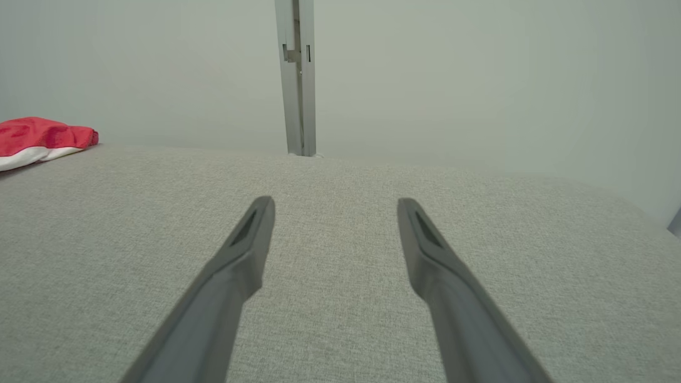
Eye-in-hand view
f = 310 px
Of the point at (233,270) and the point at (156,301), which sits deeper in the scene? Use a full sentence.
Of the point at (233,270) and the point at (156,301), the one sitting further away is the point at (156,301).
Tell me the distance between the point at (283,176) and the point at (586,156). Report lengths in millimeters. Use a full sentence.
The vector from the point at (283,176) to the point at (586,156) has a length of 711 mm.
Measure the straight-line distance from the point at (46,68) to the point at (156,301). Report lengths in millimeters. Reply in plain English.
Straight-line distance, the point at (46,68) to the point at (156,301): 936 mm.
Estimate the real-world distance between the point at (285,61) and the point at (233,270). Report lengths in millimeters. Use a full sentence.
The real-world distance between the point at (285,61) and the point at (233,270) is approximately 693 mm.
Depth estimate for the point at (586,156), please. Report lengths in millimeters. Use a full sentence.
The camera sees the point at (586,156) at a depth of 717 mm.
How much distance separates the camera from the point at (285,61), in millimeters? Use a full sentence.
The point at (285,61) sits 686 mm from the camera.
